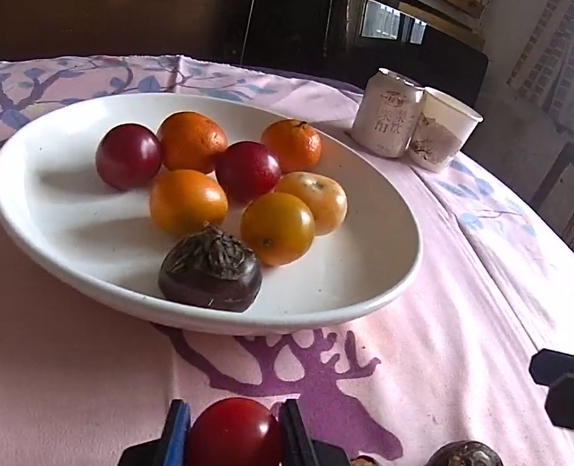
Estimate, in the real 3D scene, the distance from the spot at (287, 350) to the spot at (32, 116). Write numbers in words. thirty-one centimetres
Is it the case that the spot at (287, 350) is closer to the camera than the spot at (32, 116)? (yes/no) yes
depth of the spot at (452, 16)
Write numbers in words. one hundred thirty-four centimetres
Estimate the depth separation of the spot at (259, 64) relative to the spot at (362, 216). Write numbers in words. eighty-one centimetres
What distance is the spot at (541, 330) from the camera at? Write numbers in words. twenty-seven centimetres
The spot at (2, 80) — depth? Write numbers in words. thirty-five centimetres
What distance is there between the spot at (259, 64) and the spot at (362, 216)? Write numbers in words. ninety-four centimetres
